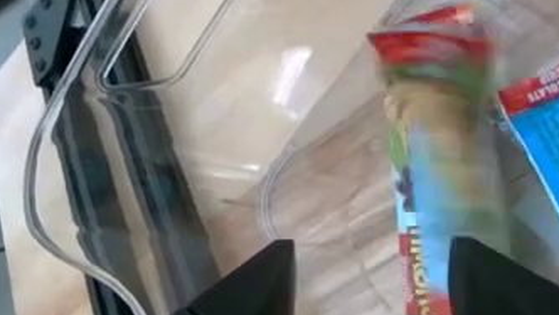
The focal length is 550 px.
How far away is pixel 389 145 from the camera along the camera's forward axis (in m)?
0.224

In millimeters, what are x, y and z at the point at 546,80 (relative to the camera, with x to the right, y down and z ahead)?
(88, -25, 172)

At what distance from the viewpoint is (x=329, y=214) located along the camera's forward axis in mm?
237

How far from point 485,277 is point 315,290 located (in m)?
0.157

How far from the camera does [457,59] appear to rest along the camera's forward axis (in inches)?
7.71

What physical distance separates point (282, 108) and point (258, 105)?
0.62 inches

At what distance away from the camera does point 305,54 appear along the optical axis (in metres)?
0.262

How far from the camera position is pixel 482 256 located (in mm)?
91

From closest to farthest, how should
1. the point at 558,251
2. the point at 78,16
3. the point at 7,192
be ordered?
the point at 558,251
the point at 78,16
the point at 7,192

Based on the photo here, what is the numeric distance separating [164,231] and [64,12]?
0.557 feet

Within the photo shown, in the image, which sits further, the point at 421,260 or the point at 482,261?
the point at 421,260

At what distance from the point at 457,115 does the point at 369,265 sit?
0.072 meters

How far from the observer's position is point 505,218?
0.180 metres

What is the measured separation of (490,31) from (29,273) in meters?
0.323

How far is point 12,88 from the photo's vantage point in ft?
1.401

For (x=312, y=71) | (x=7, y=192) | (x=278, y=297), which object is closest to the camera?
(x=278, y=297)

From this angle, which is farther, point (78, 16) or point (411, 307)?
point (78, 16)

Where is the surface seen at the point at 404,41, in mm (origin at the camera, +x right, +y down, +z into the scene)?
(48, -44, 204)

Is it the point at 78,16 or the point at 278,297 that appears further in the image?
the point at 78,16

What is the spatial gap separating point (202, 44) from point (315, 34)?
0.254 ft

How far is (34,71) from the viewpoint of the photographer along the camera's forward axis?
36.7 cm

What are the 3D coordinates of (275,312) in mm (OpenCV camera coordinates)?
(0, 24, 83)

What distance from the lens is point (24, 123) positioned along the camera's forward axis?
1.329 feet
